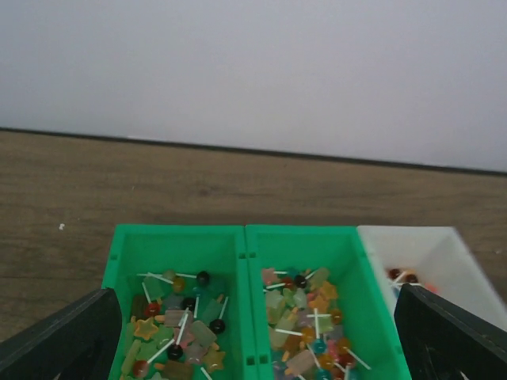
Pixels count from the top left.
Which image half, left or right, should the arm drop a lid in so it shares a side with the part of the green plastic tray located at <141, 248>?
left
If the frame stays fixed, which way must the picture move to put the green plastic tray located at <141, 248> in the centre, left or right?
right
Looking at this photo's reflection in a mirror, which side of the picture is the white bin located at <436, 251> on, right or left?
left
